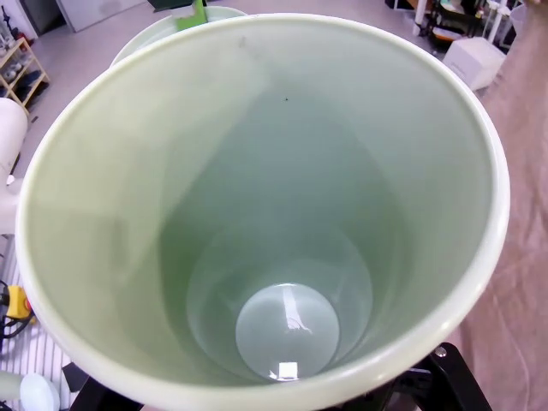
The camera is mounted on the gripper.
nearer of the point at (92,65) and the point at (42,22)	The point at (92,65)
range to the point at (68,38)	2.78 m
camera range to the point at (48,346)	0.52 m
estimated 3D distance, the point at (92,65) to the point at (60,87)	0.37 m
